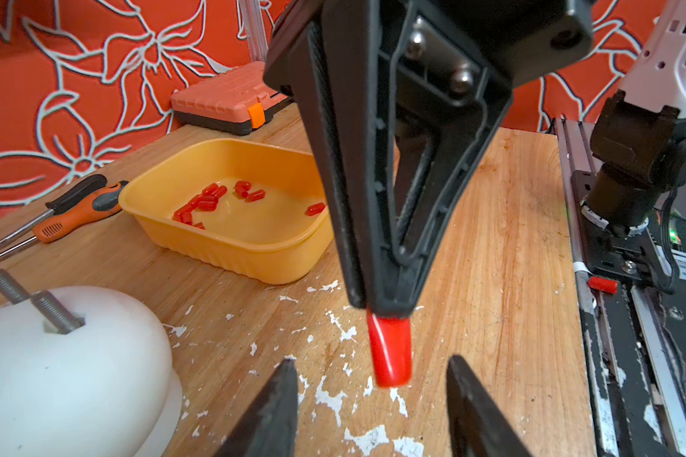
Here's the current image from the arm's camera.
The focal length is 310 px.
<question>I need to know which of the yellow tray and the red sleeve is farther from the camera.</question>
<answer>The yellow tray</answer>
<question>Let me know the depth of the screws. No need to be exact.</question>
<answer>Approximately 6 inches</answer>
